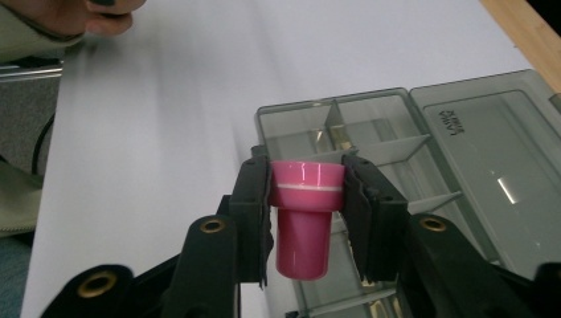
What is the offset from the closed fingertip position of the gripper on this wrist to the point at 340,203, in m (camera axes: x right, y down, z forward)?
(0.011, 0.006, -0.019)

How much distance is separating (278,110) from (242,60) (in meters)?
0.107

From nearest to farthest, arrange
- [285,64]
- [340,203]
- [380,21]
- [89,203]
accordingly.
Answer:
[340,203] → [89,203] → [285,64] → [380,21]

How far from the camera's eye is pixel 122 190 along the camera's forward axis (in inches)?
8.96

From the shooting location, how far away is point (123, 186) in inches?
9.02

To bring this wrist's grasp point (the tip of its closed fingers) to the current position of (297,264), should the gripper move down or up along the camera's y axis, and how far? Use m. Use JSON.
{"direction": "down", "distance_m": 0.025}

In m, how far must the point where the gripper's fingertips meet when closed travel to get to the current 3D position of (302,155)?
0.141

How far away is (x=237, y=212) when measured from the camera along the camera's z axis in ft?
0.238

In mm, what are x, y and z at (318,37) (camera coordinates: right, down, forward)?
(44, -138, 323)

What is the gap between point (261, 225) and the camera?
0.073m

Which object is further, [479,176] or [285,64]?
[285,64]

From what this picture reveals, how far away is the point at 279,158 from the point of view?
25.0 centimetres

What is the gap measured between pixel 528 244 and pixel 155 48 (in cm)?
38.2

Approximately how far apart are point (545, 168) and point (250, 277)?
312 millimetres

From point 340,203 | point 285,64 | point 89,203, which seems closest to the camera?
point 340,203

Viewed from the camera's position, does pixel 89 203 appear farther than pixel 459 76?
No

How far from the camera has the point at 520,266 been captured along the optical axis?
21.8 cm

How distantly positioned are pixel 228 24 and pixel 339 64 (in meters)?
0.133

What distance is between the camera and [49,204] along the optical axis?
0.220 meters

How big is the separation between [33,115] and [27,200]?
93.3 cm

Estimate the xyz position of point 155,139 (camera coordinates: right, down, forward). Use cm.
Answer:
(-10.8, -1.8, 25.0)

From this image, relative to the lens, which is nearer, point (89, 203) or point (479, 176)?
point (89, 203)

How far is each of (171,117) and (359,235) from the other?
226 mm

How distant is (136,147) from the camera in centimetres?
24.6

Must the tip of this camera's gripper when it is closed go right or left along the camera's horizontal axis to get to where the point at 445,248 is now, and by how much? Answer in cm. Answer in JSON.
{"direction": "right", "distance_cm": 2.6}

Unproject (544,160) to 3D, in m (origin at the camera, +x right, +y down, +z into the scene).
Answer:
(0.245, 0.001, 0.264)

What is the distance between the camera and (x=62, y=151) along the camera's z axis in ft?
0.790
